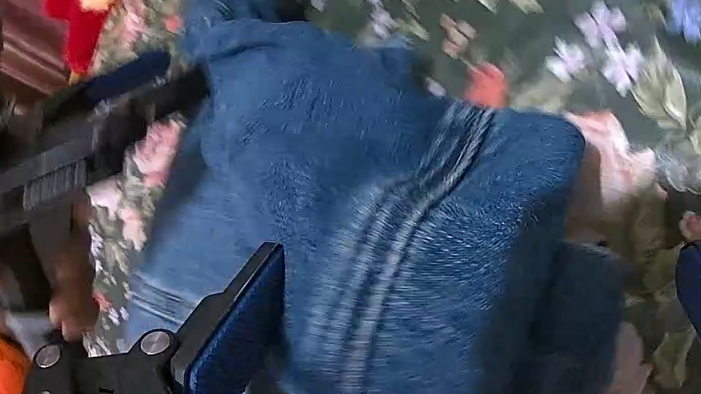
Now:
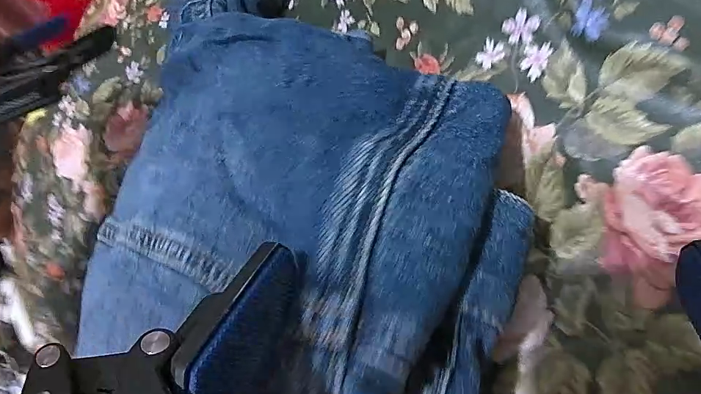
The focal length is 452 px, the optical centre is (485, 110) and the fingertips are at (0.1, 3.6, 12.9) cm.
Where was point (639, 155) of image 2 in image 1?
out of view
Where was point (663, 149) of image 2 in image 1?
out of view
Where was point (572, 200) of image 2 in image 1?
[675, 240]
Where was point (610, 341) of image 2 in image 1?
out of view
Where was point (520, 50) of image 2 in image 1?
[604, 56]
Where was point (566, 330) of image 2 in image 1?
[665, 383]
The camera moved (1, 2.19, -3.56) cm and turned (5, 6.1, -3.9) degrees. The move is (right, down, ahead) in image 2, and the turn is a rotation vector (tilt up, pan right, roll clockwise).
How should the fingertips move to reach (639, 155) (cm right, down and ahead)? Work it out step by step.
Match in image 1: out of view, so can't triangulate
Depth by eye ≈ 16.0 cm
Right of the camera ≈ 5.7 cm
Down from the camera ≈ 1.7 cm
From the fingertips = (right, down, depth) - fingertips = (5.7, 1.7, 16.0) - (0.1, 3.6, 12.9) = (5.6, -1.9, 3.1) cm
If I closed now, would that point be between the fingertips? no
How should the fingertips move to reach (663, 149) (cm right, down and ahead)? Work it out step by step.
Match in image 1: out of view, so can't triangulate
Depth by eye ≈ 15.8 cm
Right of the camera ≈ 6.6 cm
Down from the camera ≈ 1.4 cm
From the fingertips = (right, down, depth) - fingertips = (6.6, 1.4, 15.8) - (0.1, 3.6, 12.9) = (6.5, -2.2, 2.9) cm
If I closed now, would that point be between the fingertips? no
